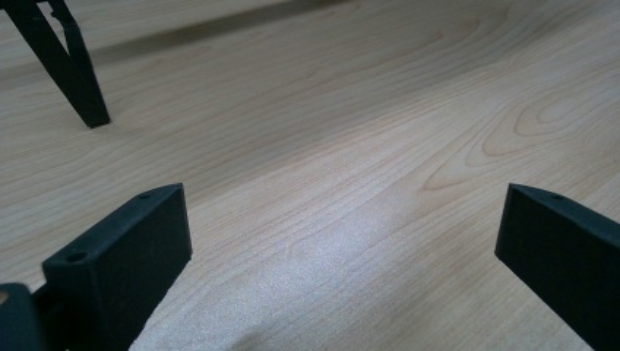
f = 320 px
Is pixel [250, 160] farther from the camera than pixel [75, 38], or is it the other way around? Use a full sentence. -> In this photo, of pixel [250, 160] and pixel [75, 38], the more distant one is pixel [75, 38].
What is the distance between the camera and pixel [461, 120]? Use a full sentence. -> Pixel [461, 120] is at a depth of 6.3 in.
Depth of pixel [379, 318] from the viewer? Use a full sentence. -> The picture puts pixel [379, 318] at a depth of 3.7 in.
